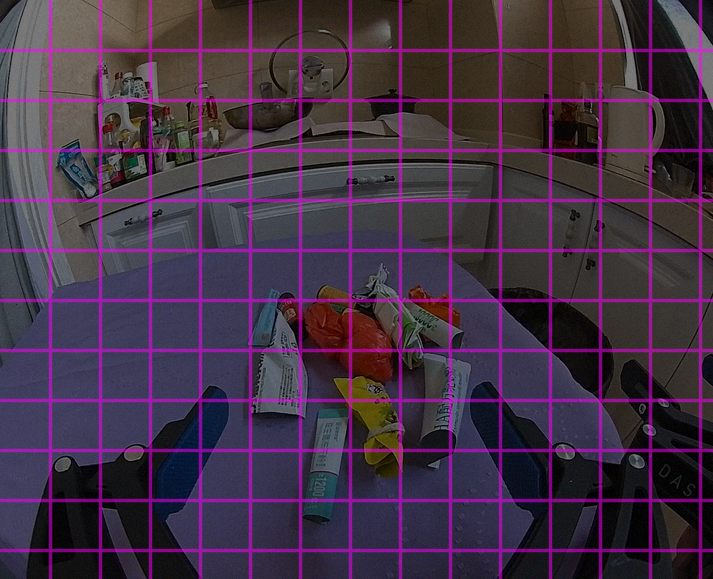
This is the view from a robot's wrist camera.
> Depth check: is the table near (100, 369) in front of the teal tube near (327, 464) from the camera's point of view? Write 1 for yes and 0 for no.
0
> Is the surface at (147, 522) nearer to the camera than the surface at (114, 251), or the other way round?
surface at (147, 522)
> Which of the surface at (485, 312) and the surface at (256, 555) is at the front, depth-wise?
surface at (256, 555)
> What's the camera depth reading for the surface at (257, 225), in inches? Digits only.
26.6
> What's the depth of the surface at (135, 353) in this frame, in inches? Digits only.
10.3
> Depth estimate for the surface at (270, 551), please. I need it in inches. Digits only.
4.5
